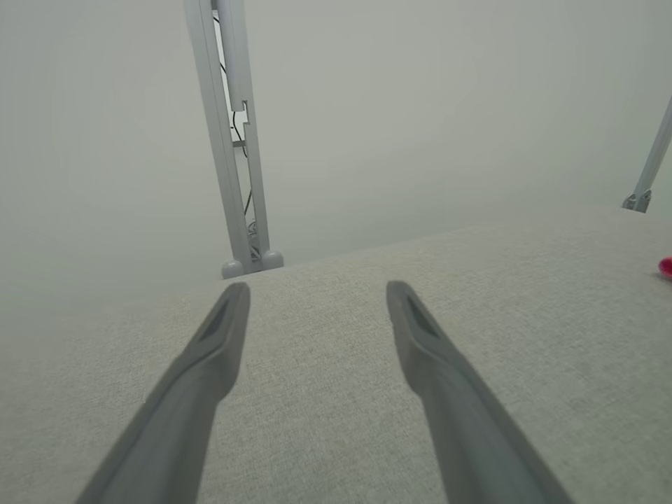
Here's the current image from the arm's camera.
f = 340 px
Distance of the spot at <537, 260> from the lens, in inches? Format: JSON
Answer: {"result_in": 13.6}
Distance of the spot at <400, 261> from the lens, in inches? Format: JSON
Answer: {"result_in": 13.9}
Distance of the spot at <457, 472> from the lens, in inches? Format: JSON
Answer: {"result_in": 2.3}
Distance of the spot at <124, 215> from the lens, in inches? Format: JSON
Answer: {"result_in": 20.5}
Distance of the spot at <542, 133> from the lens, in inches? Format: JSON
Answer: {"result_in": 28.8}
Distance of the spot at <329, 285> from the lens, in inches? Format: JSON
Answer: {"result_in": 12.4}
What is the distance between the camera and the spot at <646, 219>, in inches? Format: JSON
Answer: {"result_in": 17.8}
How far is the spot at <400, 261> to the spot at <646, 219>, in inches? Format: JSON
Answer: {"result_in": 14.2}
